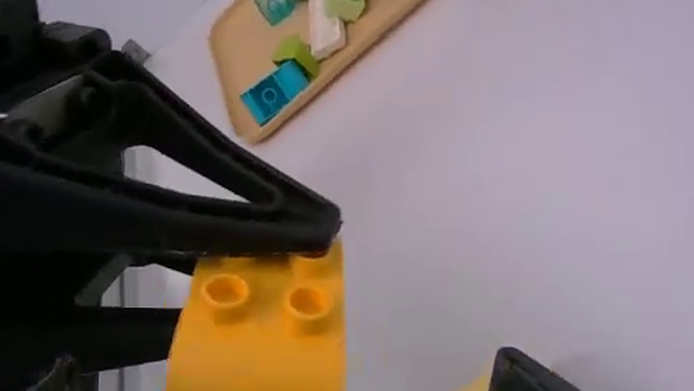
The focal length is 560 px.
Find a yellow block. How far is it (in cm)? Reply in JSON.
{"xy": [256, 370], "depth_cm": 9.5}
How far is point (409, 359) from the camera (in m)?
0.303
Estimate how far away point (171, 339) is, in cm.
12.5
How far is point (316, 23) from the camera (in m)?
0.517
